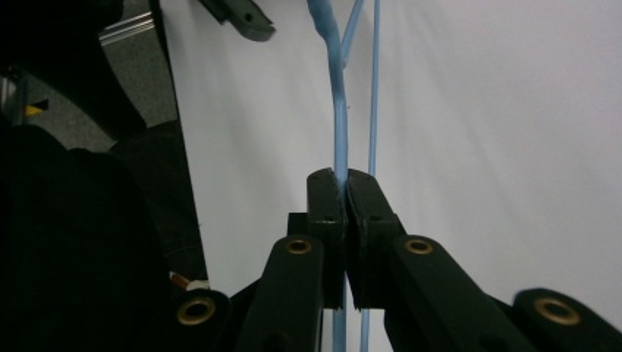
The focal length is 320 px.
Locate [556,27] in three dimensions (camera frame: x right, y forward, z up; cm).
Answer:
(20.9, 26.9, 12.6)

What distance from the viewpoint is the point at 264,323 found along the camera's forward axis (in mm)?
52

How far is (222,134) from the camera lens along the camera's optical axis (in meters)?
0.272

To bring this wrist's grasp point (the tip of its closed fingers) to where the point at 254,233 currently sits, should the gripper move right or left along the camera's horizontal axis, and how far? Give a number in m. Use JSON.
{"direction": "left", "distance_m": 0.051}

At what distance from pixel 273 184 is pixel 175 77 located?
0.487 ft

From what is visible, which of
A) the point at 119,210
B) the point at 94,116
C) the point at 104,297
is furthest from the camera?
the point at 94,116

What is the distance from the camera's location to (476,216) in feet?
0.736

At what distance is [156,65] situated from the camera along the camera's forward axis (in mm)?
1126

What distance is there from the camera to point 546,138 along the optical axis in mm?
237

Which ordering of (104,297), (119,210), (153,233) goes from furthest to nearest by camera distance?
1. (153,233)
2. (119,210)
3. (104,297)

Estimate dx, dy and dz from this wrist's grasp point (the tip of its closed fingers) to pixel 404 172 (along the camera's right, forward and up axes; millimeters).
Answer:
(62, 130, 9)

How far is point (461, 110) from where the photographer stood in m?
0.254

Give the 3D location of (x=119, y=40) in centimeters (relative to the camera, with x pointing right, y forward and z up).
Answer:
(-71.6, 118.7, 50.8)

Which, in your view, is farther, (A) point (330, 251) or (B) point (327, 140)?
(B) point (327, 140)

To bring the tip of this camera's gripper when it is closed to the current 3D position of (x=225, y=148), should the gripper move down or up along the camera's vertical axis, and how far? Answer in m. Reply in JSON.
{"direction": "up", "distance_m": 0.029}

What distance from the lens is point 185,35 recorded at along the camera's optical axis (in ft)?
1.038

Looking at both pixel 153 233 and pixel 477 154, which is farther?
pixel 153 233

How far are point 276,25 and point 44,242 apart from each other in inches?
10.53

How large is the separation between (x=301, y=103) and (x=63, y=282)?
0.749 feet

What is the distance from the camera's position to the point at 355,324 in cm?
21.0

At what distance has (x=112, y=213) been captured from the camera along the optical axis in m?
0.298

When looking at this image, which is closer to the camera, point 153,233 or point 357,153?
point 357,153

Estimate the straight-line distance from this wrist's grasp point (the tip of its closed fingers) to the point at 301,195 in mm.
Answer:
134

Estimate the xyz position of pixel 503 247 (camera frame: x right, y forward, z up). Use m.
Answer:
(0.131, 0.215, -0.049)

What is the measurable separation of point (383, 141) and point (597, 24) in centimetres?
20.7

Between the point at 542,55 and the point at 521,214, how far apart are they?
0.141 m

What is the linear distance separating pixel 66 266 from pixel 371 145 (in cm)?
25.3
